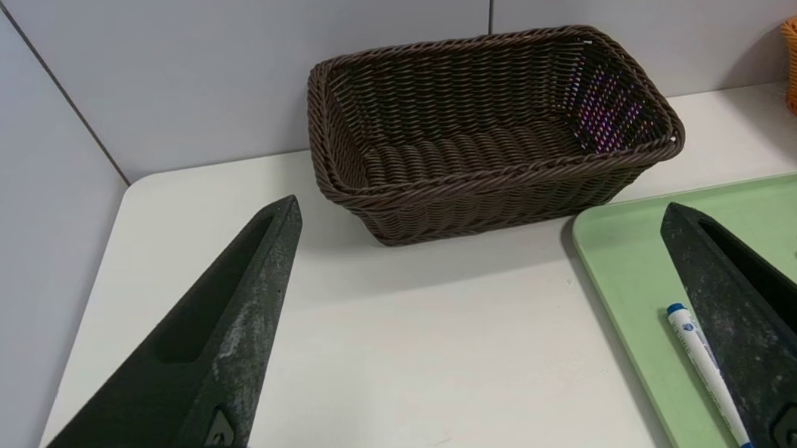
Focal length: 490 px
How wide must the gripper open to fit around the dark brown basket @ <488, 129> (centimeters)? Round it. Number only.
19
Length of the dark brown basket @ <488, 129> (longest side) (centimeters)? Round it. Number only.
30
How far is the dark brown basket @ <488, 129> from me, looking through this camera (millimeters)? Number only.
539
